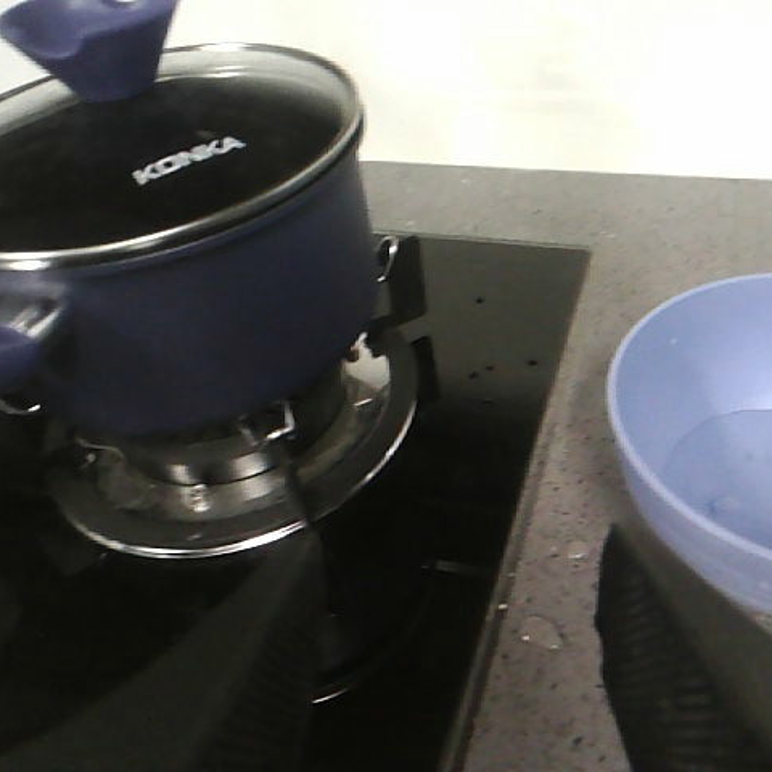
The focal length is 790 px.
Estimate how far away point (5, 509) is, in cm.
36.4
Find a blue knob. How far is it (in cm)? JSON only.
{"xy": [100, 47], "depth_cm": 26.0}
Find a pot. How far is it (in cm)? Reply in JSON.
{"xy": [161, 245], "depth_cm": 24.4}
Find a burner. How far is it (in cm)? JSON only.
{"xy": [229, 489], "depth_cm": 34.7}
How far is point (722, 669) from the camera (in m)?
0.075
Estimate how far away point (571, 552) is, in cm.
32.3
